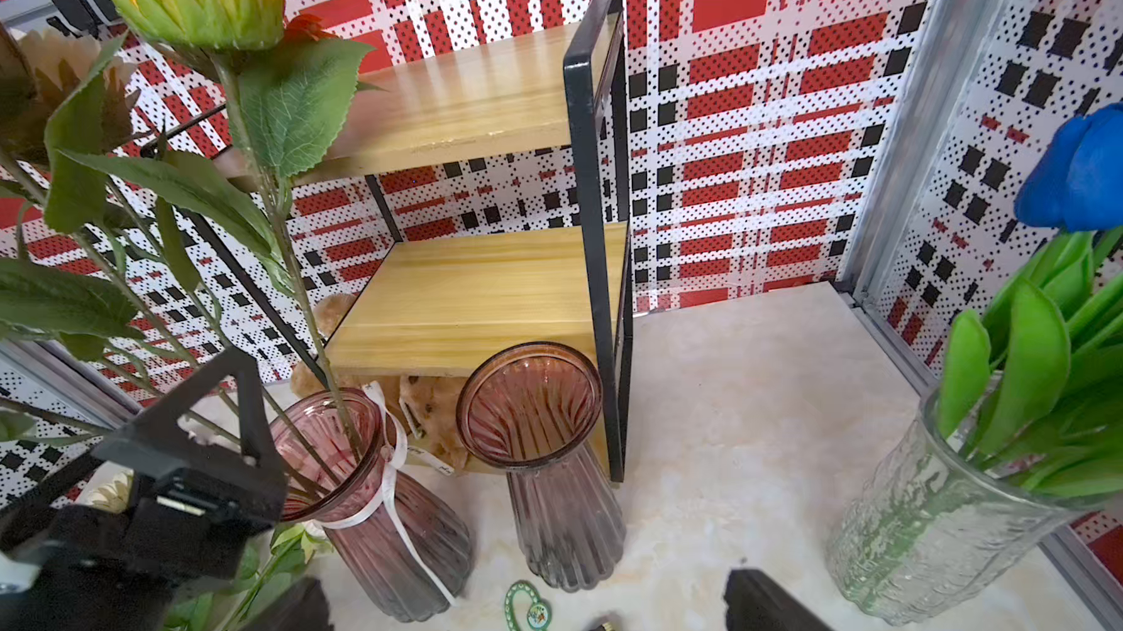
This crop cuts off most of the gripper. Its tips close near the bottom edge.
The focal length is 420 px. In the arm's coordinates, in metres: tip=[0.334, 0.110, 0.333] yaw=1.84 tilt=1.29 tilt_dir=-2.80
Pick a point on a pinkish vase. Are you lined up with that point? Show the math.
Pinkish vase: at (401, 532)
Where the gripper would land if lowered straight down: below the image
Gap right in the image ≈ -0.142 m
Gap up in the image ≈ 0.121 m
Image right, in the arm's axes = (cos(yaw), sin(yaw)) = (cos(1.84), sin(1.84)) = (-0.266, 0.964)
Image up, in the arm's axes = (-sin(yaw), cos(yaw)) = (-0.964, -0.266)
Move = gap right × image right + gap up × image up = -0.142 × (-0.266, 0.964) + 0.121 × (-0.964, -0.266) = (-0.079, -0.169) m
Target = tip + move = (0.334, 0.110) + (-0.079, -0.169) = (0.255, -0.059) m
Length of the move = √((-0.079)² + (-0.169)²) = 0.187 m
Lined up (within 0.02 m)? 0.187 ≥ 0.02, so no
